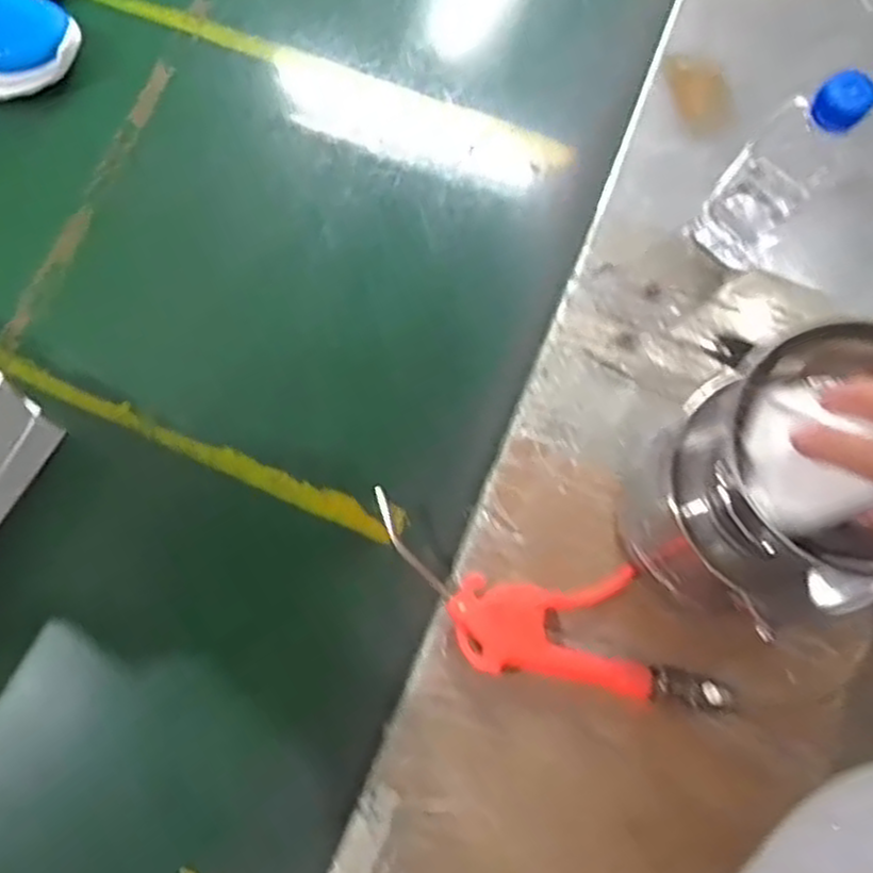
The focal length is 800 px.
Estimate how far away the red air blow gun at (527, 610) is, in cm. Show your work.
Edges: (375, 487), (733, 706)
True size ≈ 27.9 cm
Size in the image = sqrt((733 - 375)^2 + (706 - 487)^2) = 420 px
Depth = focal length * true size / size in the image = 800 * 27.9 / 420 = 53.1 cm
